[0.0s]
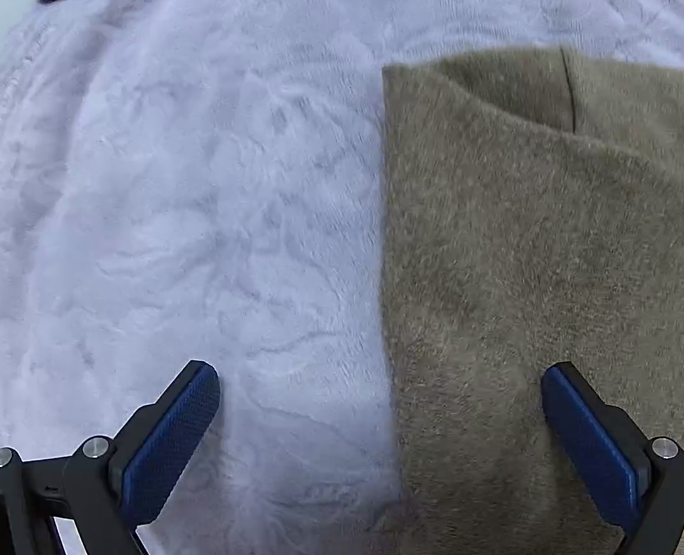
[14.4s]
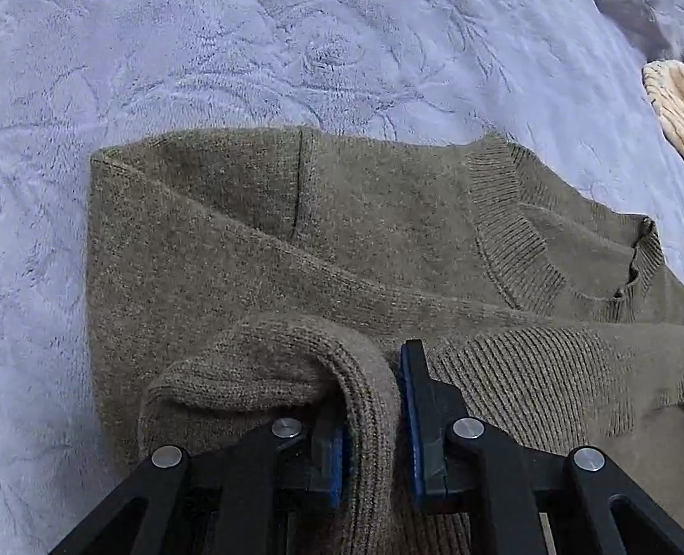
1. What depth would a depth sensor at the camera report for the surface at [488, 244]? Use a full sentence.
The camera depth at the surface at [488, 244] is 152 millimetres.
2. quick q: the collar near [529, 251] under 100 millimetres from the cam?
no
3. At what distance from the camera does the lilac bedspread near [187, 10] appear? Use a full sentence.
Judging by eye, the lilac bedspread near [187, 10] is 118 millimetres from the camera.
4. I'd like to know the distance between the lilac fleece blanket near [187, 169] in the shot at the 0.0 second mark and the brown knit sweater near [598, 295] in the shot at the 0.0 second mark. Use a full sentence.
The real-world distance between the lilac fleece blanket near [187, 169] in the shot at the 0.0 second mark and the brown knit sweater near [598, 295] in the shot at the 0.0 second mark is approximately 147 millimetres.
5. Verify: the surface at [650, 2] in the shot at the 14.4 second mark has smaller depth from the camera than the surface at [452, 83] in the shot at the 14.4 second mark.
no
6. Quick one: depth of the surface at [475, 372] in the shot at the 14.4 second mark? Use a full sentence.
Relative to the camera, the surface at [475, 372] in the shot at the 14.4 second mark sits at a depth of 113 millimetres.
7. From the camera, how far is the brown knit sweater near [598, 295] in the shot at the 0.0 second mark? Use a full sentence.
In camera coordinates, the brown knit sweater near [598, 295] in the shot at the 0.0 second mark has a depth of 93 millimetres.
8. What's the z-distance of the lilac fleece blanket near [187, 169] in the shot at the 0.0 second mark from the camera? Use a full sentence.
Measured from the camera, the lilac fleece blanket near [187, 169] in the shot at the 0.0 second mark is 138 millimetres away.
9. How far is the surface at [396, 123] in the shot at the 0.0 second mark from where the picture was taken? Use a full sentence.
The z-distance from the camera to the surface at [396, 123] in the shot at the 0.0 second mark is 110 millimetres.
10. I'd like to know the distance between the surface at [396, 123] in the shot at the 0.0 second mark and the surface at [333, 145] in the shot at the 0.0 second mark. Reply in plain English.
Straight-line distance, the surface at [396, 123] in the shot at the 0.0 second mark to the surface at [333, 145] in the shot at the 0.0 second mark: 25 millimetres.
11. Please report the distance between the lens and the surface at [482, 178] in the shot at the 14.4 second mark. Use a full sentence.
The surface at [482, 178] in the shot at the 14.4 second mark sits 155 millimetres from the camera.
